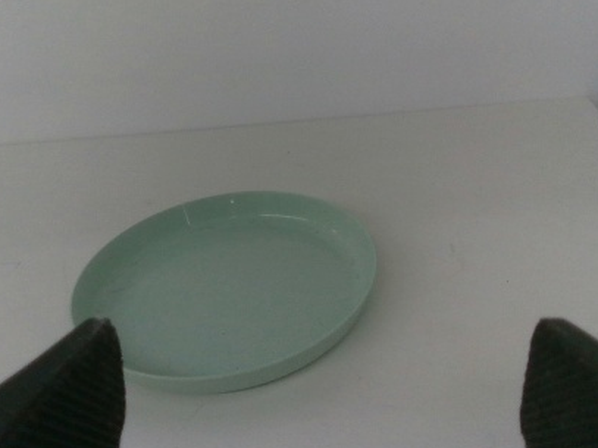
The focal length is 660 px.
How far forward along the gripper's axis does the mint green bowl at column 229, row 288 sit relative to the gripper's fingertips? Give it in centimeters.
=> 26.4 centimeters
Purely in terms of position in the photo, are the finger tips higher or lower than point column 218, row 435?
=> higher
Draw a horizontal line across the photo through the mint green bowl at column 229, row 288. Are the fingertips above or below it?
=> below
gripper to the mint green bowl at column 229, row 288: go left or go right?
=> left
